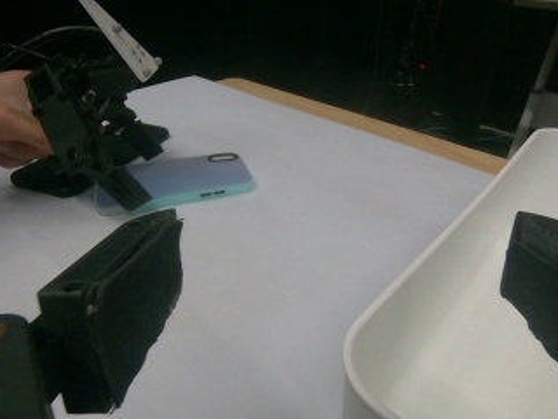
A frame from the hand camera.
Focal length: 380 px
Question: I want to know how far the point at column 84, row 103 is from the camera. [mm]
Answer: That's 304 millimetres.

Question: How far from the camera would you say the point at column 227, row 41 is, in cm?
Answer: 149.4 centimetres or so.

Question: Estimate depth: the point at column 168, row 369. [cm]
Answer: Depth: 22.4 centimetres.

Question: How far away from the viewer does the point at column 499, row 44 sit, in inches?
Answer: The depth is 54.8 inches.

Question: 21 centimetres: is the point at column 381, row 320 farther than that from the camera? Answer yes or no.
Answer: no

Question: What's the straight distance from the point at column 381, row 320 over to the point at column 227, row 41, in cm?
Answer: Estimated: 154.2 centimetres.

